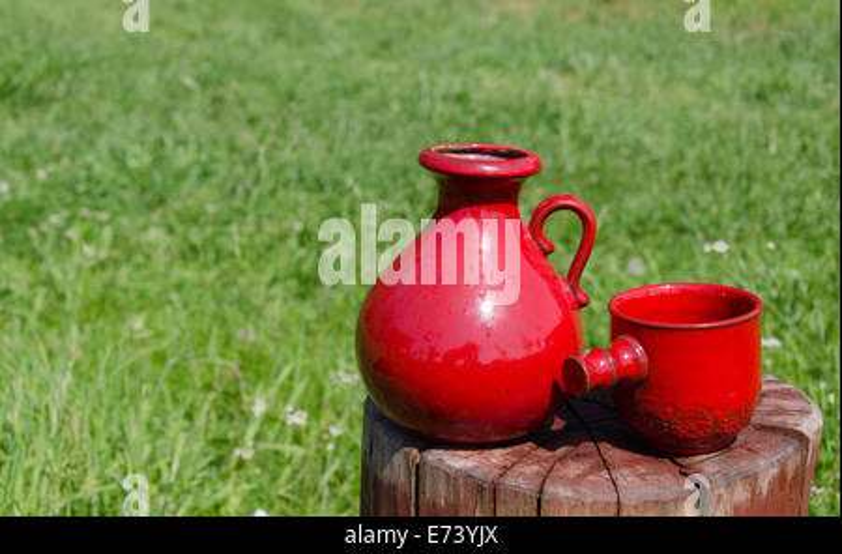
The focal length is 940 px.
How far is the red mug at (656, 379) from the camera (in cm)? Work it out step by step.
Opposite edges: (563, 369), (761, 369)
Real size ≈ 31.7 cm
Size in pixels = 761 - 563 = 198 px
Distance = focal length × real size / size in pixels = 940 × 31.7 / 198 = 150.5 cm
